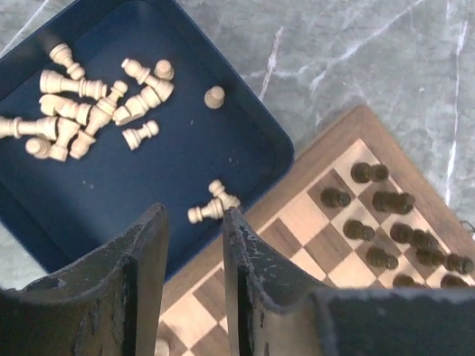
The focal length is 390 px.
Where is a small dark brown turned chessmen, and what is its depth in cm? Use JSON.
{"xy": [367, 173], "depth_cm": 29.3}
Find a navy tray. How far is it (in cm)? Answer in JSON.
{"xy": [66, 205], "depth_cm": 30.8}
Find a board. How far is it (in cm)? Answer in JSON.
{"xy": [298, 226], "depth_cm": 30.5}
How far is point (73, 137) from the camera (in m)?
0.31
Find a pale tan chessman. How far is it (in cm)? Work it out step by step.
Location: (61, 55)
Edges: (56, 46), (77, 80)
Size in the image = √((77 - 56)² + (80 - 46)²) = 40 px
Real size ≈ 2.9 cm
Depth = focal length × real size / size in the image = 390 × 2.9 / 40 = 28.3 cm
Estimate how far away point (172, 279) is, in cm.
29.4
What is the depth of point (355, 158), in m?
0.31
